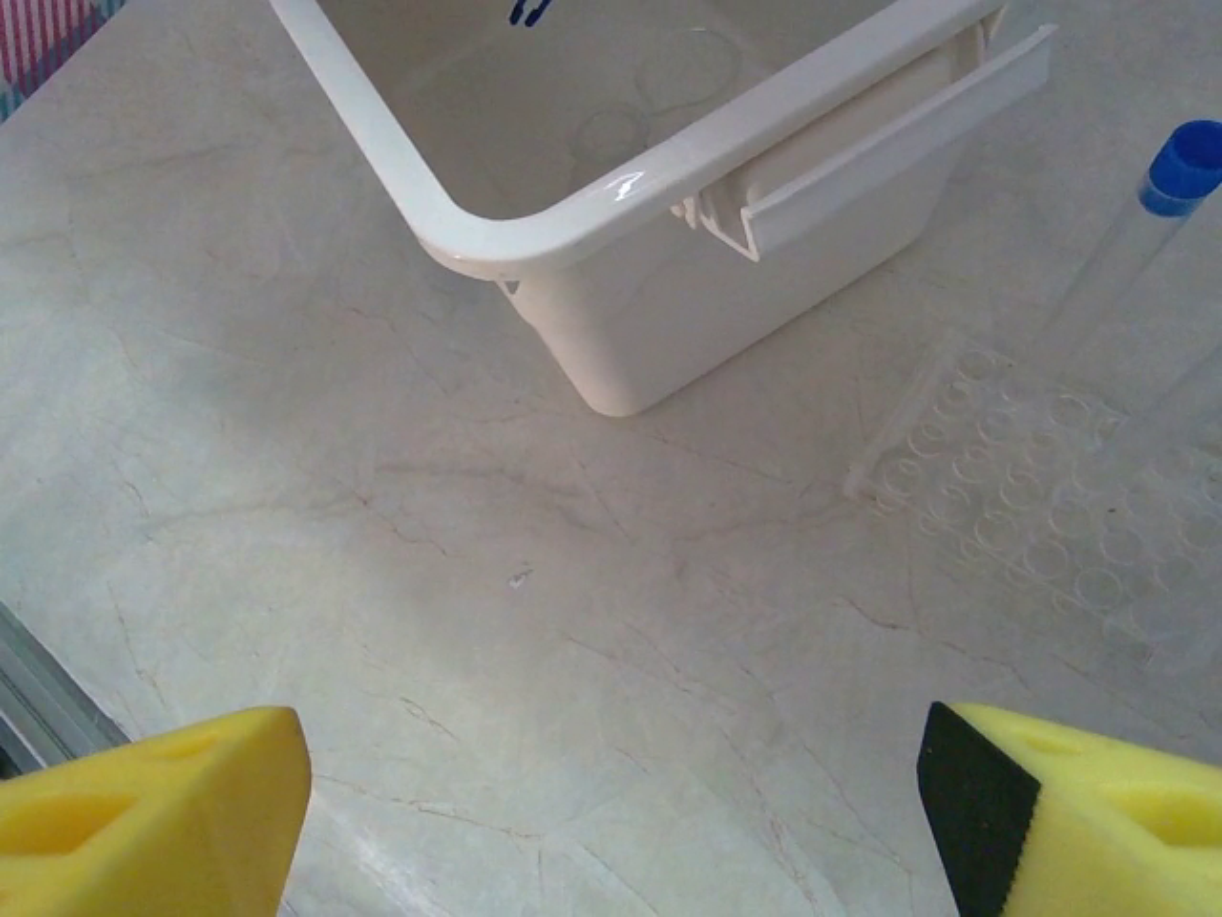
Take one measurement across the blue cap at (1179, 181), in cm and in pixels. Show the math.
Actual size ~ 2.2 cm
Opposite edges: (1179, 125), (1179, 216)
Size in pixels = 216 - 125 = 91 px
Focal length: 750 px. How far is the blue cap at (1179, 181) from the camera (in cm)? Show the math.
Depth = focal length * actual size / size in pixels = 750 * 2.2 / 91 = 18.1 cm
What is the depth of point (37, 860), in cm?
6.1
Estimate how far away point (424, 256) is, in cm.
41.3
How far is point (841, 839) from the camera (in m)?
0.279
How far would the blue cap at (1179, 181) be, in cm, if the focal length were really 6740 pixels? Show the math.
Depth = focal length * actual size / size in pixels = 6740 * 2.2 / 91 = 162.9 cm
